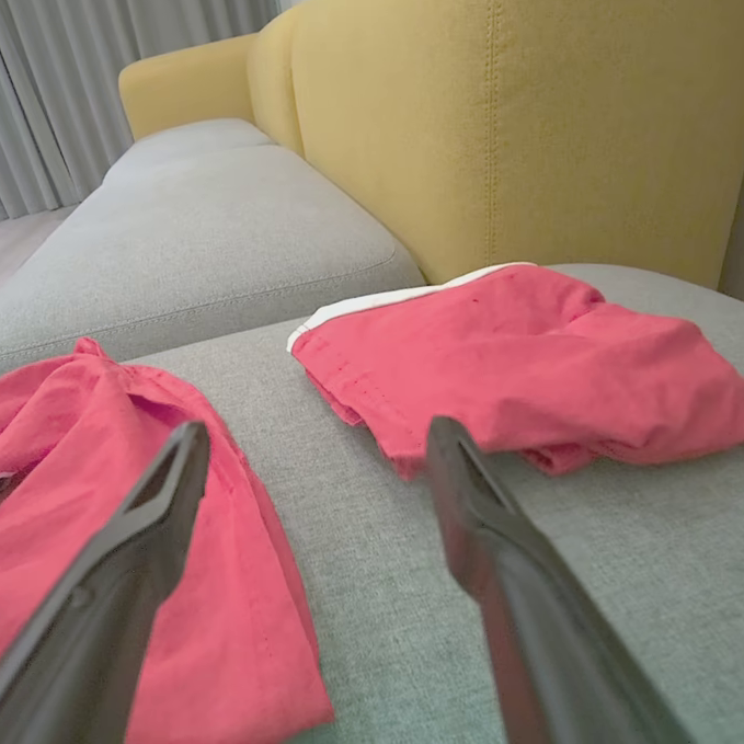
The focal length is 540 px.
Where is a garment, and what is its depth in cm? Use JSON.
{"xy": [575, 380], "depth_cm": 20.8}
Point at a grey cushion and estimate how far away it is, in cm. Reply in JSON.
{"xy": [205, 249], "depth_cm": 64.3}
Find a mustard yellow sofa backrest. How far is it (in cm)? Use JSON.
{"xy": [512, 93], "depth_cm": 46.9}
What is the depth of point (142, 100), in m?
2.54
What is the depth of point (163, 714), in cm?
15.0
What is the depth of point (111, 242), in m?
0.72
